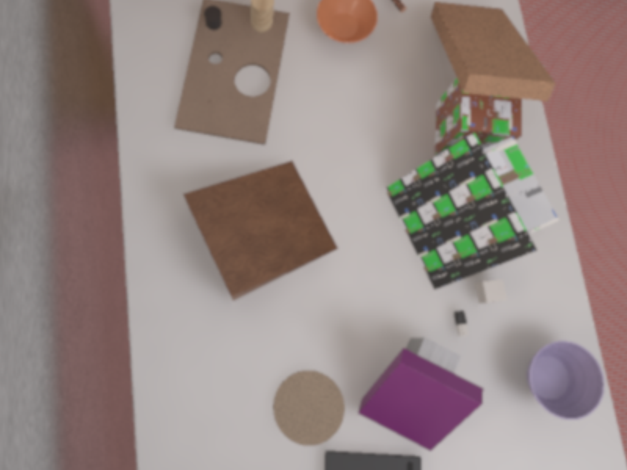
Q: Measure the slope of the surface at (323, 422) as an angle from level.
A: Approximately 0 degrees
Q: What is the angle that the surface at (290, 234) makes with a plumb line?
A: Approximately 63 degrees
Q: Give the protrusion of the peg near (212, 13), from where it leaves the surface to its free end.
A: Approximately 1.0 inches
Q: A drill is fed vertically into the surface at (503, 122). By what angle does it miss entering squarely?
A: Approximately 0 degrees
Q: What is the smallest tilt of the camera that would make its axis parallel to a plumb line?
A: Approximately 12 degrees
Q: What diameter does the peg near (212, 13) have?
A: Approximately 1.0 inches
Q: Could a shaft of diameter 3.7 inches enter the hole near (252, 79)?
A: No
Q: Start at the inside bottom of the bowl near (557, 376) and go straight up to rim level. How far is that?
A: Approximately 1.8 inches
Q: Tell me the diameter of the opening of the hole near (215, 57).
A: Approximately 0.8 inches
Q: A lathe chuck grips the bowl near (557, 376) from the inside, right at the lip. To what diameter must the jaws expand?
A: Approximately 3.6 inches
